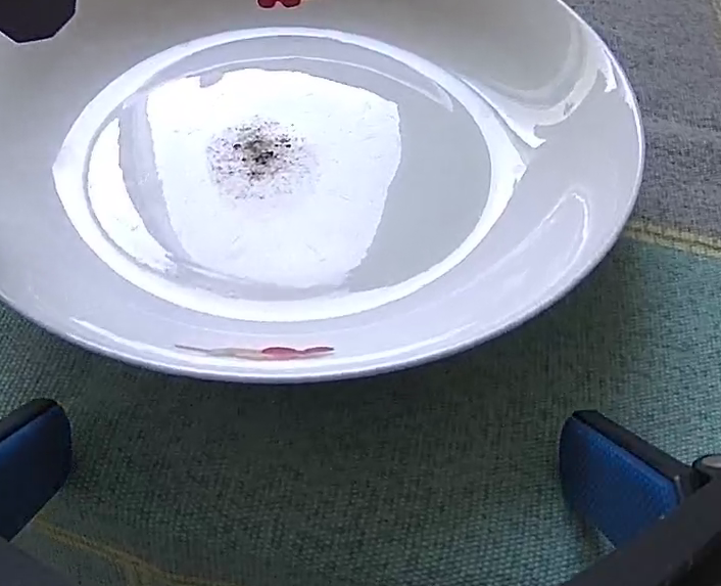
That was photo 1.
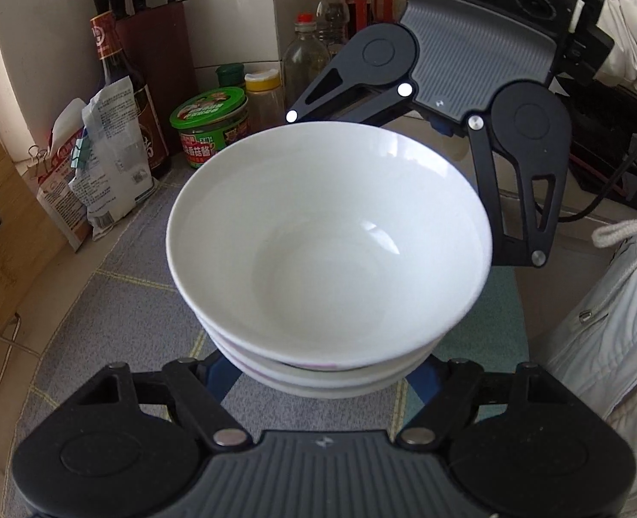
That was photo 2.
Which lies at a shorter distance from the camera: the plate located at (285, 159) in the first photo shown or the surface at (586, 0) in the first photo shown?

The plate located at (285, 159) in the first photo shown.

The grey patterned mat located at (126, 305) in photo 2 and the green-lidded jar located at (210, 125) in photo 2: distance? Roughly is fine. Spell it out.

Two hundred twenty-five millimetres.

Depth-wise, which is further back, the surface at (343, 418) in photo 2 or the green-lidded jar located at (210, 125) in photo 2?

The green-lidded jar located at (210, 125) in photo 2.

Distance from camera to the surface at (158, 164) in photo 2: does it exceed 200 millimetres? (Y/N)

Y.

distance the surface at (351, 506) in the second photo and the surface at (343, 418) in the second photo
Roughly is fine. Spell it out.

One hundred sixty-nine millimetres.

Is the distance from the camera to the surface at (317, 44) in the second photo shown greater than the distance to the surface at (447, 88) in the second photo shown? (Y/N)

Y.

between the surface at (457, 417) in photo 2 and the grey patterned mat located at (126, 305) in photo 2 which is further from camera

The grey patterned mat located at (126, 305) in photo 2.

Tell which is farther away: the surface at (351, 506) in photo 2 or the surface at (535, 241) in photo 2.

The surface at (535, 241) in photo 2.

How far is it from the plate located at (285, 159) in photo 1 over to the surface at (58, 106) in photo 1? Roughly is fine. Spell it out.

Sixty-nine millimetres.

